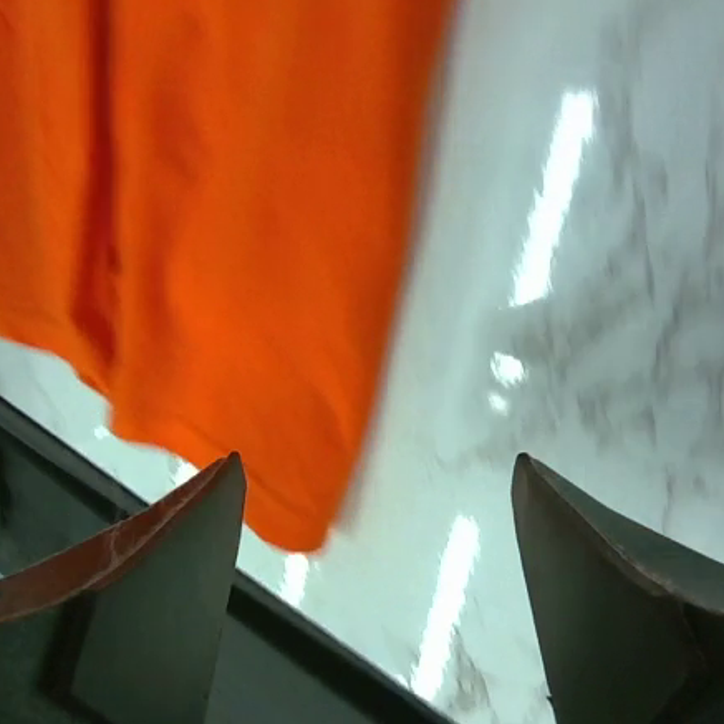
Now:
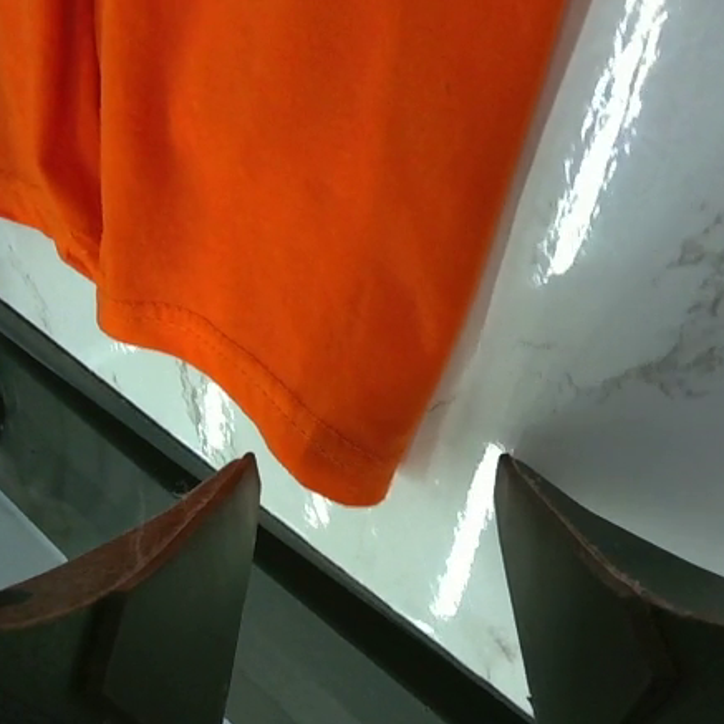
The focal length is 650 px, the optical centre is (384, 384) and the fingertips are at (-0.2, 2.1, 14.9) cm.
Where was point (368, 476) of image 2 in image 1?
[310, 531]
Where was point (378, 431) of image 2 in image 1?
[315, 501]
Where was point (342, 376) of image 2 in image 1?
[288, 466]
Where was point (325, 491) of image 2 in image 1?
[280, 542]
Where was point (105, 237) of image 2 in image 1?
[115, 363]
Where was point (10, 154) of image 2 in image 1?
[41, 301]
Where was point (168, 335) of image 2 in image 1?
[163, 435]
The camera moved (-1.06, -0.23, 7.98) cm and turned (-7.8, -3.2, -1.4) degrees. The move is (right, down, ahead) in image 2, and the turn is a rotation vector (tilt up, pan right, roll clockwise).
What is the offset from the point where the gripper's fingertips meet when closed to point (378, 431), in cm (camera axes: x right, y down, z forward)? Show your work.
Same point in image 1: (315, 501)
Lens distortion: small
Corrected for the turn = (315, 501) rotated by (7.8, 3.2, 1.4) degrees = (351, 410)
Parallax in x = 351 - 378 = -27 px
Pixels from centre = 351 - 384 = -33 px
Depth = (focal length × move right - pixels from centre × move ahead) / parallax = (650 × (-1.06) - (-33) × 7.98) / (-27) = (-689 - (-263.34)) / (-27) = -425.66 / (-27) = 15.8 cm
Right of the camera = (x - centre x) × depth / focal length = (378 - 384) × 15.8 / 650 = -0.1 cm
Down from the camera = (y - centre y) × depth / focal length = (431 - 384) × 15.8 / 650 = 1.1 cm
Offset = (right, down, depth) - fingertips = (-0.1, 1.1, 15.8) - (-0.2, 2.1, 14.9) = (0.1, -1.0, 0.9) cm
Would the fingertips close on that exact spot? maybe
